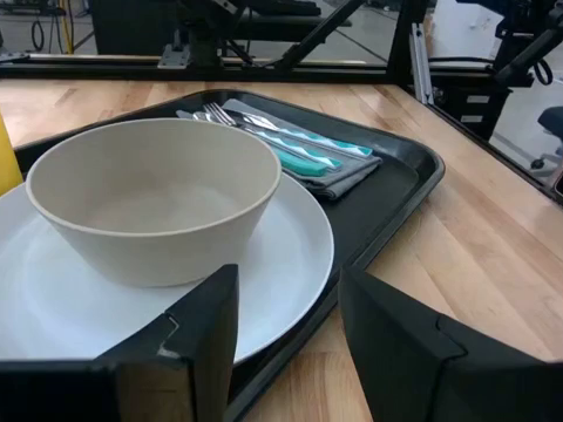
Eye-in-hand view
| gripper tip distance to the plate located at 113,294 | 17.7cm |
